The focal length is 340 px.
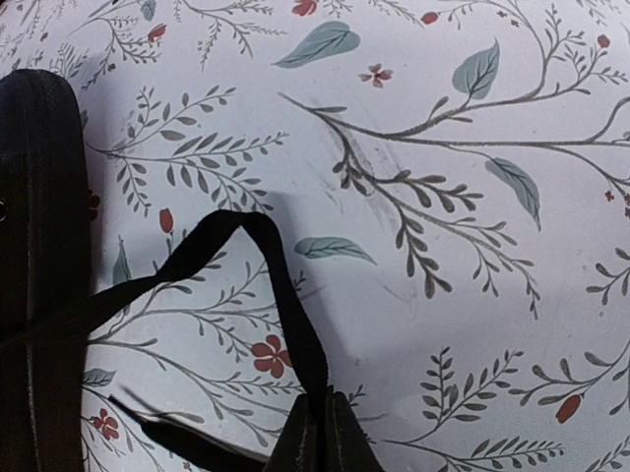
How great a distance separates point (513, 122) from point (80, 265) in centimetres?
16.9

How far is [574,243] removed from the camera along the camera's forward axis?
0.09 m

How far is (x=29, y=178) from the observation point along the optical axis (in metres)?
0.09

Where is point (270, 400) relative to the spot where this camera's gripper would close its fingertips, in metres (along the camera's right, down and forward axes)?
(-0.016, 0.001, 0.005)

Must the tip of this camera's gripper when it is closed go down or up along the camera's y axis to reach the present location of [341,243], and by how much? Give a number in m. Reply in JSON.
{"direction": "up", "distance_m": 0.050}

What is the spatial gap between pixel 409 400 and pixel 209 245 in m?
0.08

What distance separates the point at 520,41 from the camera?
10.1 cm

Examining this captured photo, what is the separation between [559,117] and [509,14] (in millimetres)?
52

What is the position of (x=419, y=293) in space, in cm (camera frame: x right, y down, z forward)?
(3.1, 1.8, 9.6)

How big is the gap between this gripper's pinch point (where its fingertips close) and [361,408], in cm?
1.3

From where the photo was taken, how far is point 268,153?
0.367ft

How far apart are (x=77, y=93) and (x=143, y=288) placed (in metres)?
0.12

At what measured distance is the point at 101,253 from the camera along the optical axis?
0.12 metres

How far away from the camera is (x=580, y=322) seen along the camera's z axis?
84mm

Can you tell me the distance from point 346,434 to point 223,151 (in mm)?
98

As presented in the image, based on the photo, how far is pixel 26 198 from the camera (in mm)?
90

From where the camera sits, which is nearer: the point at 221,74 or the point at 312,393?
the point at 312,393

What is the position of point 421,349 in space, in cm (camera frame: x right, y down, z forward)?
(3.1, 3.4, 9.3)

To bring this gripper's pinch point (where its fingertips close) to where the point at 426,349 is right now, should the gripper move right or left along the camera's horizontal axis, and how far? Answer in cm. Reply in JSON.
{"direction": "right", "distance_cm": 3.2}

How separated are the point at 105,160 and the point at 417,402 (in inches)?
6.11

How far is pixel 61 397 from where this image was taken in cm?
10.1

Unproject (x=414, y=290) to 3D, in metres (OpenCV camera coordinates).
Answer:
(0.029, 0.017, 0.096)

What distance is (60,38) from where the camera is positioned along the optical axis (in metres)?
0.16

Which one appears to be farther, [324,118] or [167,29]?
[167,29]
